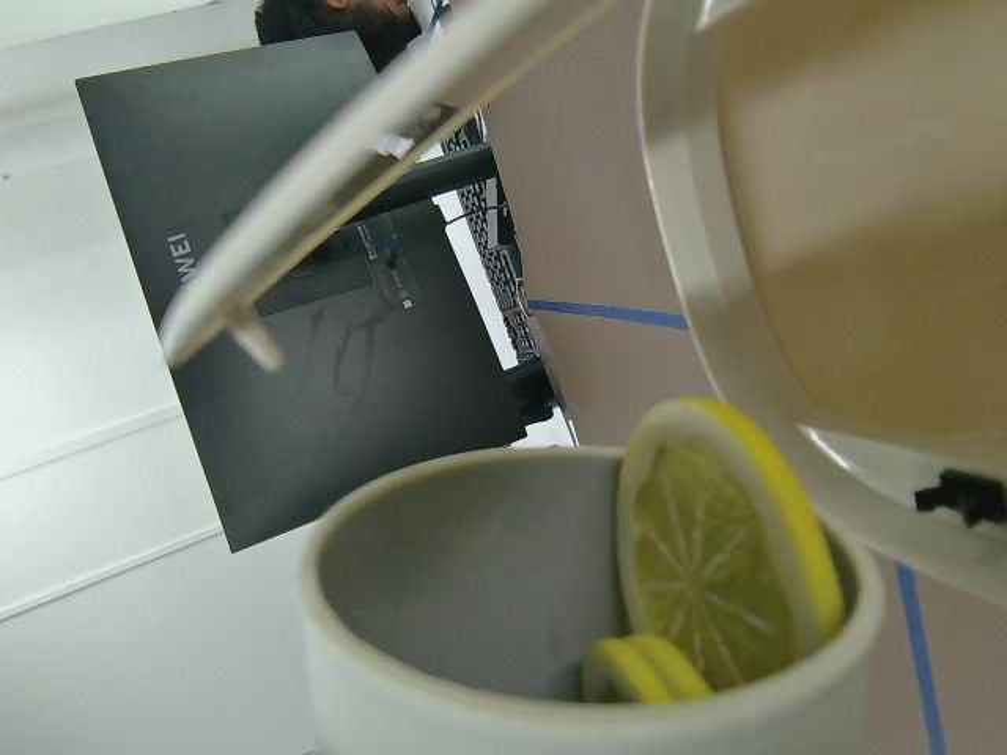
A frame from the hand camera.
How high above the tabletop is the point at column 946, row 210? Roughly 6.2 cm.
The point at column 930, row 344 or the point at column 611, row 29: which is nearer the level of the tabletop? The point at column 611, row 29.
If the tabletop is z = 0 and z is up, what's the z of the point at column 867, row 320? Roughly 9.6 cm.
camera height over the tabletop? Roughly 22.9 cm.
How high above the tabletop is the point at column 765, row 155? Roughly 11.1 cm.
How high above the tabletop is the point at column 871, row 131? Roughly 7.7 cm.
